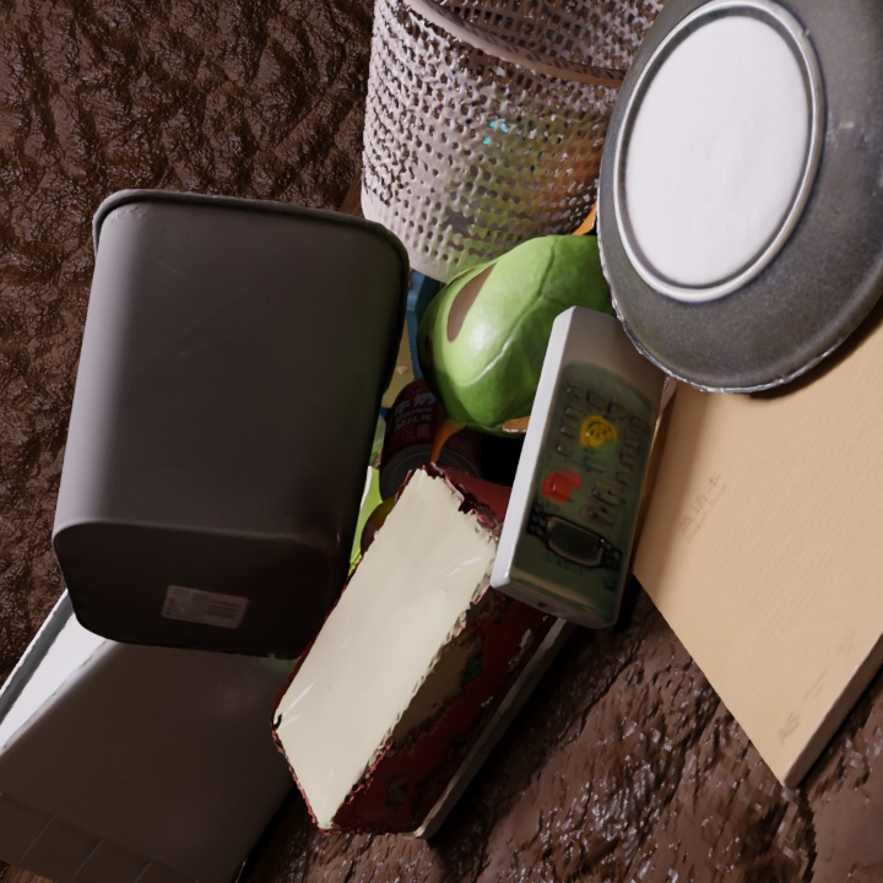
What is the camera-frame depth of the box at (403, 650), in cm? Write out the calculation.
Edge pixels: (508, 489), (308, 814)
Actual span parallel to the image plane ~ 17.8 cm
Span in the image = sqrt((508 - 308)**2 + (814 - 489)**2) = 382 px
Focal length ~ 1130 px
Distance from the camera = focal length * actual span / span in the image = 1130 * 17.8 / 382 = 52.7 cm
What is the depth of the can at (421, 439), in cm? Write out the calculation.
Edge pixels: (423, 379), (383, 499)
Actual span parallel to the image plane ~ 8.3 cm
Span in the image = sqrt((423 - 383)**2 + (499 - 379)**2) = 126 px
Distance from the camera = focal length * actual span / span in the image = 1130 * 8.3 / 126 = 74.4 cm
